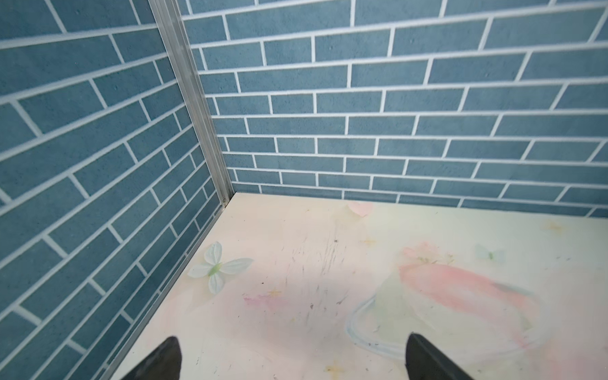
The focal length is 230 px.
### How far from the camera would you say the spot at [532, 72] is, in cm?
about 35.9 centimeters

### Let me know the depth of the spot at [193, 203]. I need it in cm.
about 50.5 centimeters

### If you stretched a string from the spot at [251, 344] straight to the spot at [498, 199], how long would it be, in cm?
about 52.2 centimeters

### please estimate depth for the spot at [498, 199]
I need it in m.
about 0.473 meters

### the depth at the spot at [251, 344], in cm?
about 29.4 centimeters

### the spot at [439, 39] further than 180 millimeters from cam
yes

